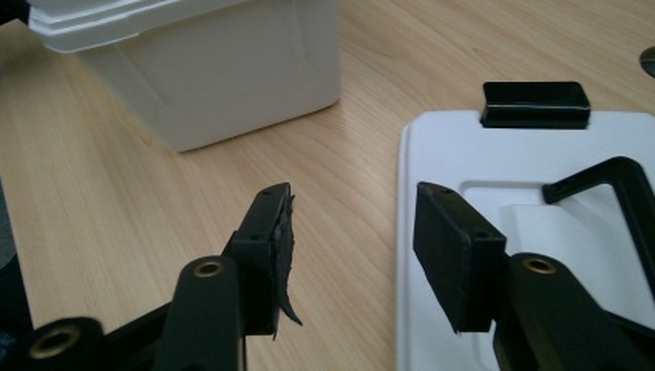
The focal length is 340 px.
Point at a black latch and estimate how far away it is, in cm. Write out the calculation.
Pixel: (535, 102)
Endpoints: (485, 105), (589, 105)
Apparent span = 589 - 485 = 104 px
Real span ~ 6.6 cm
Distance = focal length * real span / apparent span = 340 * 6.6 / 104 = 21.6 cm
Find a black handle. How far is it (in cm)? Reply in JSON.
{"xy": [620, 172], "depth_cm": 16.9}
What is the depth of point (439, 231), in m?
0.084
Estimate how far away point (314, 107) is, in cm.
28.5
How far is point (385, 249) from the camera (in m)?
0.228
